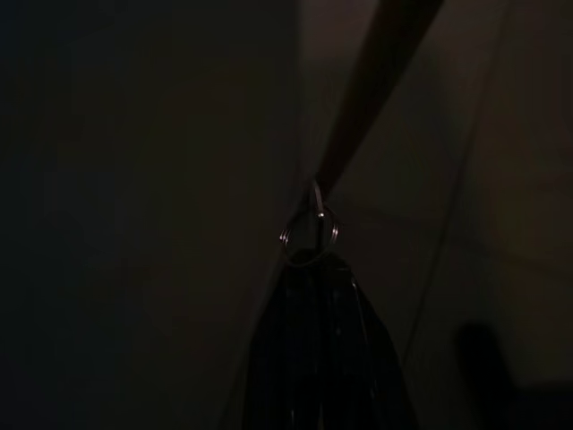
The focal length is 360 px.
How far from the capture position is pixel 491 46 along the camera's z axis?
75.7 centimetres

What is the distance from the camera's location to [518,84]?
74.3cm

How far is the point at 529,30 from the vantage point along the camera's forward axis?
0.76 m

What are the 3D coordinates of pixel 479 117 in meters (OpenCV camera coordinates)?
(0.398, -0.202, 0.733)

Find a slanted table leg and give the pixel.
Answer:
(376,90)

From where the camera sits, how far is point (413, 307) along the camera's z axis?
62.7 centimetres

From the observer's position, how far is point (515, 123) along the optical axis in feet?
2.40

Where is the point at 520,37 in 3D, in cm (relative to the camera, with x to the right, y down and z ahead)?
(50.0, -38.2, 75.6)

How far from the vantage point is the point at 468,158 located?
2.348 ft

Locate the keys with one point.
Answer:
[310,235]

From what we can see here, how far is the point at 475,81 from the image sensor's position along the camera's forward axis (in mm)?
747

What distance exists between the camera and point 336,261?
0.316 ft
